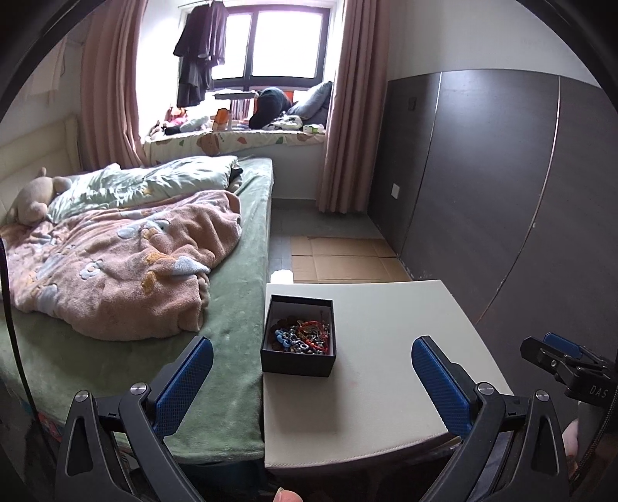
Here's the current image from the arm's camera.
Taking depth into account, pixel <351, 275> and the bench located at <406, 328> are 86 centimeters apart.
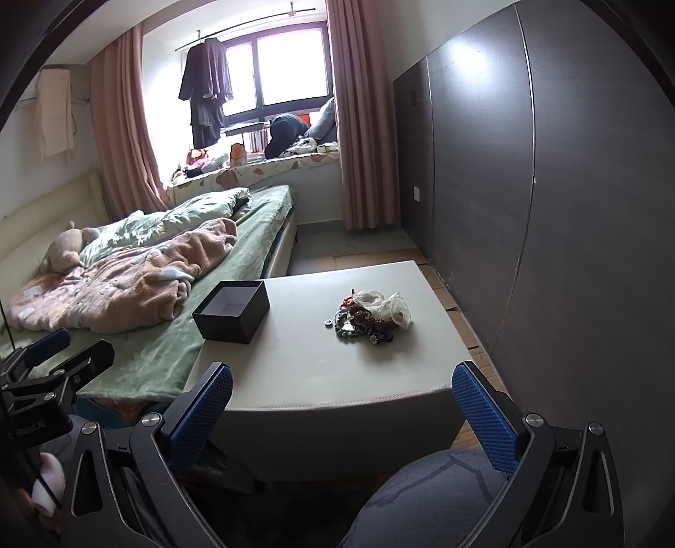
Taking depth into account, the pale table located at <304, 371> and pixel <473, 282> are 85 centimeters apart.
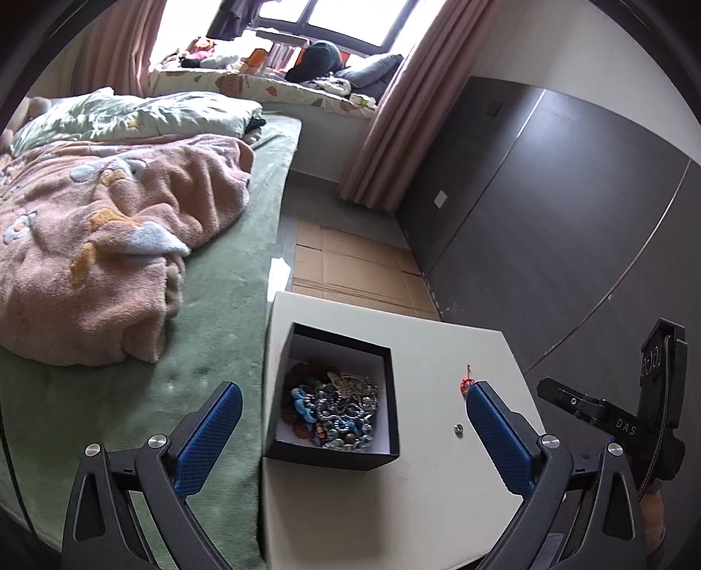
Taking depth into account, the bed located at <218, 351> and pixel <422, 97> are 159 centimeters apart.
